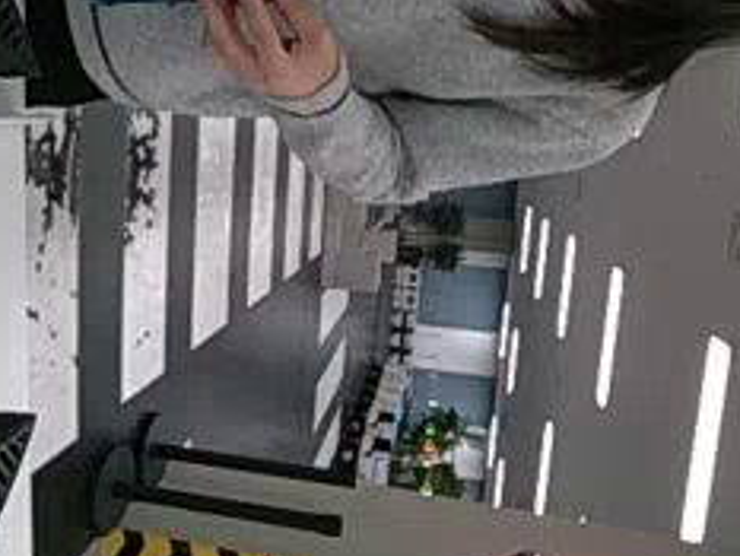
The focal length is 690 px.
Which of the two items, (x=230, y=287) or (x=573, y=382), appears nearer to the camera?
(x=230, y=287)

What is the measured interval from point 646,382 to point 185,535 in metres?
3.870

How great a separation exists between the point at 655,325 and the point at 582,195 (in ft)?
10.964

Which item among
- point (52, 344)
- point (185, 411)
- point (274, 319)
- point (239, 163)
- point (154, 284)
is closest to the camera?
point (52, 344)

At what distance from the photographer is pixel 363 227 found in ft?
26.267

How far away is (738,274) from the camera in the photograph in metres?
3.945

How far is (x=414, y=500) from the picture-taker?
311.7cm

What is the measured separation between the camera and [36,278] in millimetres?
1913

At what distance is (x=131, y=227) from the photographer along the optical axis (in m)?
2.510

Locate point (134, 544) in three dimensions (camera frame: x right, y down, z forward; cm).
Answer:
(-87.6, 99.7, 251.4)

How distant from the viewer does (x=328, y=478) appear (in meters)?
2.839

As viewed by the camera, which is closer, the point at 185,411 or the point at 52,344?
the point at 52,344

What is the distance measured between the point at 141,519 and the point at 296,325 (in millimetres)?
3231

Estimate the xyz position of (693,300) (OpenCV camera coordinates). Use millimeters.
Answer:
(1982, 130, 4568)

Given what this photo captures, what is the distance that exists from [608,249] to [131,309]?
534.0cm

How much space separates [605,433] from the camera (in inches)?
250.41

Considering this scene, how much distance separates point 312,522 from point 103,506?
0.771 m

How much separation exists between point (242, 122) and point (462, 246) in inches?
337.06

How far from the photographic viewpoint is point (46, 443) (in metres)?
2.064

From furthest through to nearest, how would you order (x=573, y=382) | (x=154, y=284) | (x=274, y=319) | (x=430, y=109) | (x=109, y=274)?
(x=573, y=382) → (x=274, y=319) → (x=154, y=284) → (x=109, y=274) → (x=430, y=109)

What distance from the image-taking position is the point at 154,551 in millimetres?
2490

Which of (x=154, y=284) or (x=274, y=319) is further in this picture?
(x=274, y=319)

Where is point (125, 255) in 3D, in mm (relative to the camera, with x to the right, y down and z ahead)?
(-912, -82, 2476)
